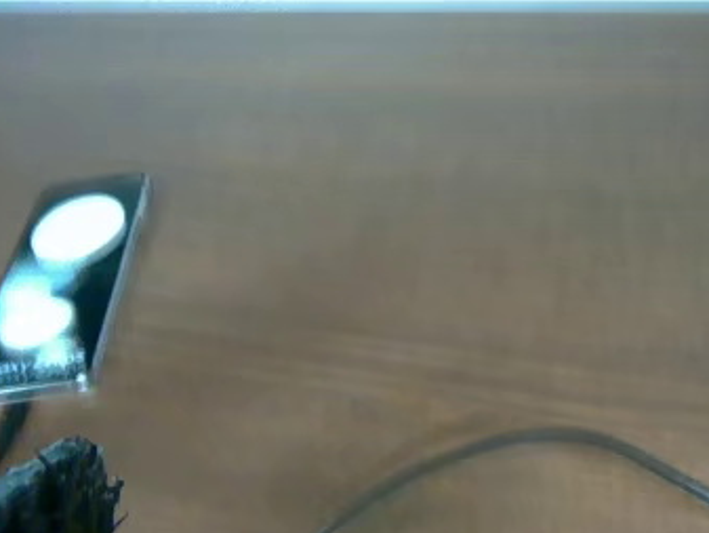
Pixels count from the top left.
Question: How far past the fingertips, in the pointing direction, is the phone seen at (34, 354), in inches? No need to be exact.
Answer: Estimated 8 inches.

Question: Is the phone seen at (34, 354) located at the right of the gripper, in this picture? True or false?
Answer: false

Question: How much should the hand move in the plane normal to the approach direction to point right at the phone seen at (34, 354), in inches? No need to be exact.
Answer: Go 8 inches to the left and 5 inches down.

